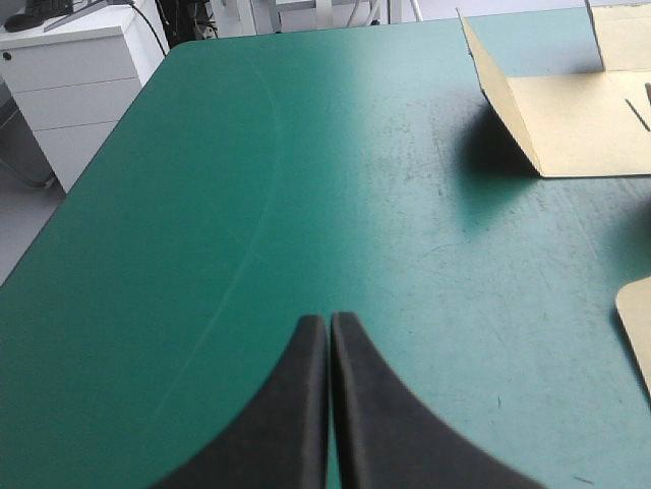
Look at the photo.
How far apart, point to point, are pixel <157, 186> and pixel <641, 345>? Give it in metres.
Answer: about 0.398 m
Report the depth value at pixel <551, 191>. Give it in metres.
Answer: about 0.411 m
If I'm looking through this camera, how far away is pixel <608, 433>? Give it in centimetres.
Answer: about 26.2 cm
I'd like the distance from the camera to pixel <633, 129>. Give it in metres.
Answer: about 0.462 m
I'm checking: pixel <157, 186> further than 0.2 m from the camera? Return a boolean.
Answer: true
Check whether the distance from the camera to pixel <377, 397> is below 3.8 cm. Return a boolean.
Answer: false
